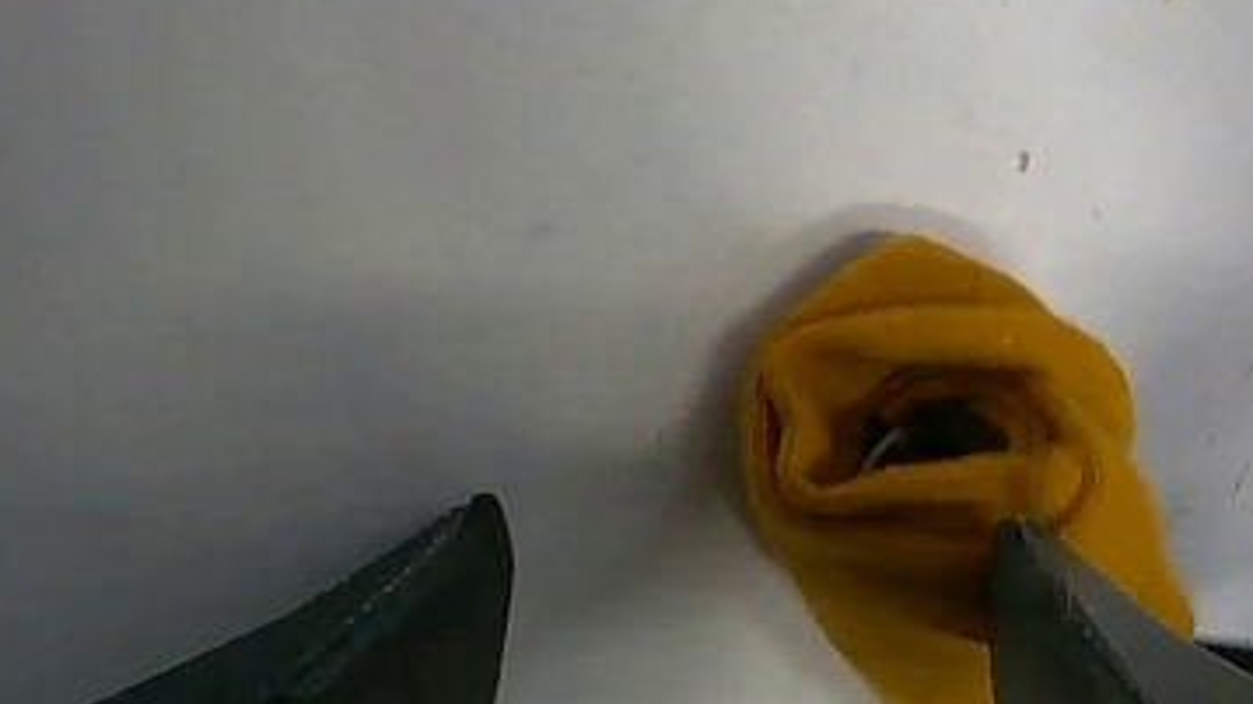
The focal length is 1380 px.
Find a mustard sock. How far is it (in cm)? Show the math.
Pixel: (929, 408)
Endpoints: (817, 611), (1119, 366)
Apparent size = √((1119 − 817)² + (611 − 366)²) = 389 px
Actual size ≈ 5.1 cm
Depth = focal length × actual size ÷ apparent size = 1380 × 5.1 ÷ 389 = 18.1 cm
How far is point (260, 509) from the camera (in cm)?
13.3
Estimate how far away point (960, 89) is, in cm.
19.2
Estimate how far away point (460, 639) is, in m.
0.13
